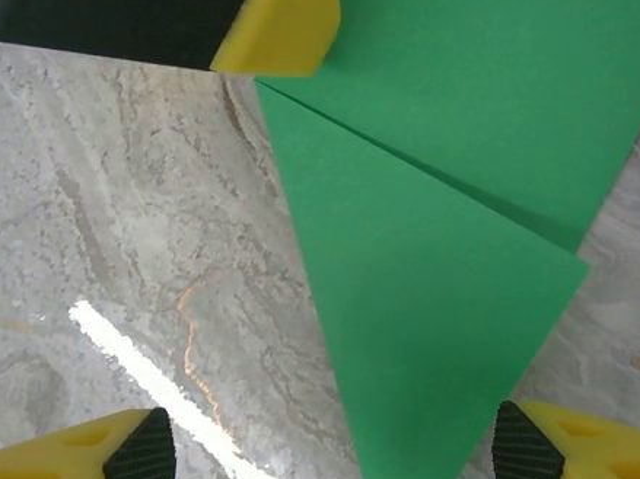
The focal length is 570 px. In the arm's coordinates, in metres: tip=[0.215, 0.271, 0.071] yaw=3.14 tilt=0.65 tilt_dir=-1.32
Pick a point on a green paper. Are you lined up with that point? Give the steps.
Green paper: pixel (524, 5)
Spot straight below the gripper: (372, 392)
Gap right in the image ≈ 0.045 m
Gap up in the image ≈ 0.100 m
Image right, in the arm's axes = (cos(yaw), sin(yaw)) = (cos(3.14), sin(3.14)) = (-1.000, 0.002)
Image up, in the arm's axes = (-sin(yaw), cos(yaw)) = (-0.002, -1.000)
Move = gap right * image right + gap up * image up = 0.045 * (-1.000, 0.002) + 0.100 * (-0.002, -1.000) = (-0.045, -0.100) m
Target = tip + move = (0.215, 0.271) + (-0.045, -0.100) = (0.170, 0.171) m
Distance to move = sqrt((-0.045)^2 + (-0.100)^2) = 0.110 m
Lined up (within 0.02 m)? 0.110 >= 0.02, so no
